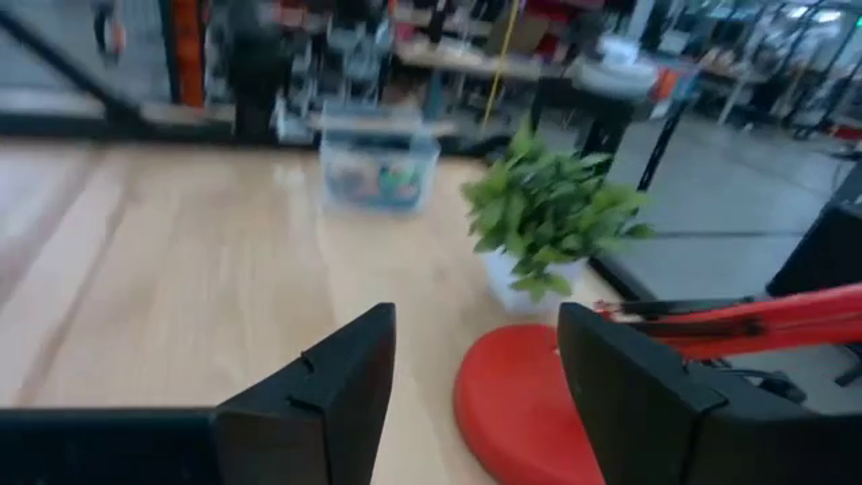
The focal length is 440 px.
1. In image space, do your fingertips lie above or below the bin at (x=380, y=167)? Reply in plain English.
In the frame, the fingertips are below the bin at (x=380, y=167).
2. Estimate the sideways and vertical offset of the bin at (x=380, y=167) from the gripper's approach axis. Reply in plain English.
Aligning the claw with the bin at (x=380, y=167) in the gripper's own frame takes 7.4 cm left and 3.9 cm down.
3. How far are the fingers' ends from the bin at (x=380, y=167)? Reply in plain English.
From the fingertips, the distance to the bin at (x=380, y=167) comes to 42.2 cm.
